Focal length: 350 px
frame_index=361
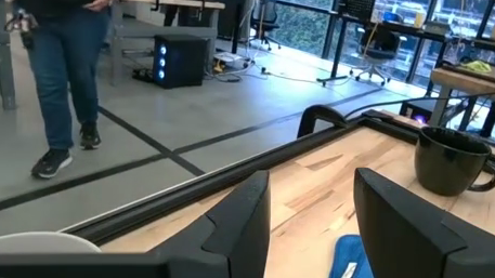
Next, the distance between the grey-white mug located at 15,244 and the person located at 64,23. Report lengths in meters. I'd say 1.90 metres.
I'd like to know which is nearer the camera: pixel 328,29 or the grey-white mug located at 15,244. The closer one is the grey-white mug located at 15,244.
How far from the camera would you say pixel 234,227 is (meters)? That's 0.07 metres.
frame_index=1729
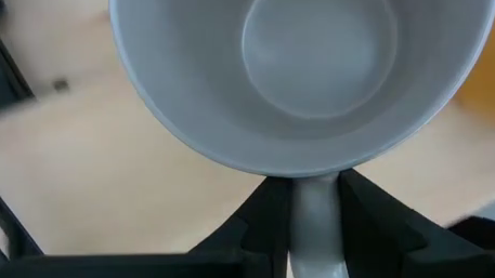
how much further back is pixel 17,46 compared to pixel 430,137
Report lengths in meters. Roughly 0.07 metres farther from the camera.
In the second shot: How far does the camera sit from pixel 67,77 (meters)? It's about 0.33 metres away.
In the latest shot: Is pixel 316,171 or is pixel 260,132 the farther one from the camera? That would be pixel 260,132.
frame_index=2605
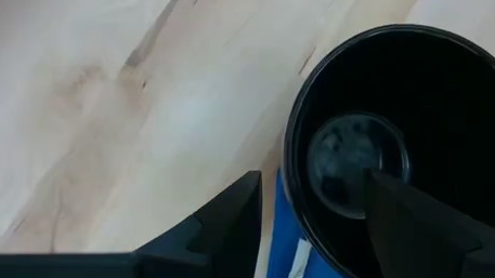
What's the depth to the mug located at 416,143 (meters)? I'd say 0.20 metres.
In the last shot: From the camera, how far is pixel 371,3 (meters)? It's roughly 0.23 metres from the lens.
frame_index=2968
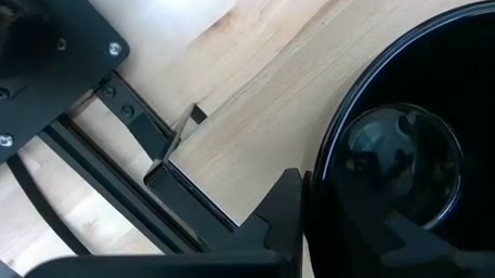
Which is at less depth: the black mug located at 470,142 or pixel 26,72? The black mug located at 470,142 is closer.
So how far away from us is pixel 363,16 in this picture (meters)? It's roughly 0.16 metres from the lens.
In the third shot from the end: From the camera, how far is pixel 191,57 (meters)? I'd say 0.11 metres.
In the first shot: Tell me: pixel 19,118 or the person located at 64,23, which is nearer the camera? Going with the person located at 64,23.
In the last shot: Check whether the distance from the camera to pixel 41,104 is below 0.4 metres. yes
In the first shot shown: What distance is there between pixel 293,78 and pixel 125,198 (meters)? About 3.45 metres apart.
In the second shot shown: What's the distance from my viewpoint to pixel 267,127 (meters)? Somewhere near 0.10 metres.
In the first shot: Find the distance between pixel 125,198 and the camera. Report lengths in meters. Maybe 1.90 metres.
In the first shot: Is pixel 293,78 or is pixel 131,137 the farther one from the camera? Pixel 293,78 is the farther one.
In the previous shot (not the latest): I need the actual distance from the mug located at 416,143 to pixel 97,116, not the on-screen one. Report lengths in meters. Roughly 0.20 metres.
